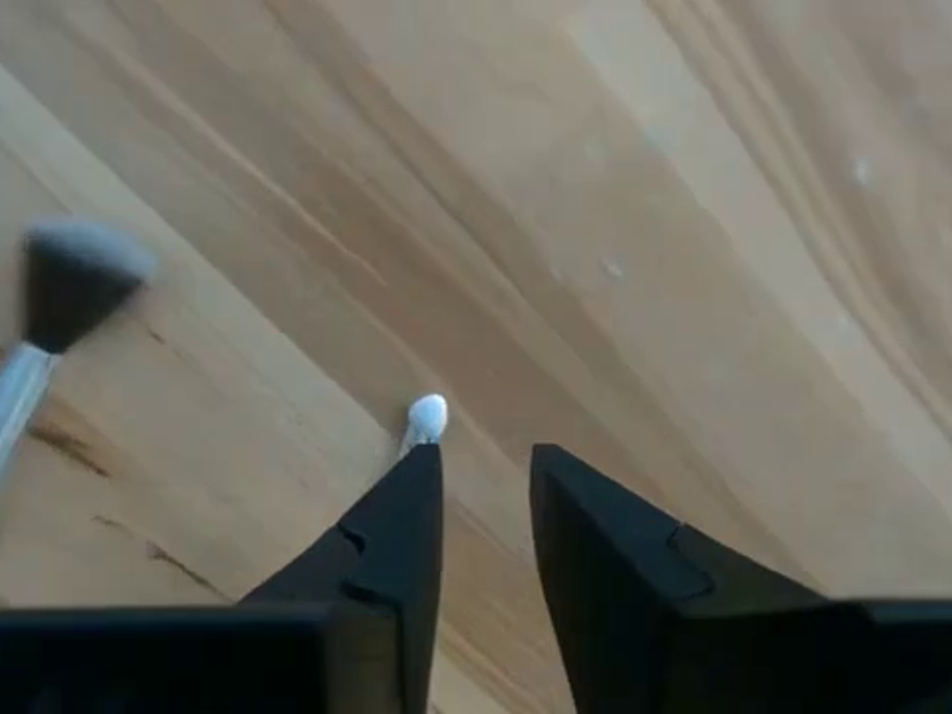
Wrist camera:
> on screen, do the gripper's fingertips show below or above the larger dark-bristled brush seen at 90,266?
Below.
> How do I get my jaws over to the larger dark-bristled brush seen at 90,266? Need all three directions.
Left: 80 millimetres, then up: 28 millimetres, then forward: 32 millimetres.
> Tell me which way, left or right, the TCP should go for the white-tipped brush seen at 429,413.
Left.
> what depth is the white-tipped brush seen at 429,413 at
151 millimetres.
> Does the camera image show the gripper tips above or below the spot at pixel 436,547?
Above.
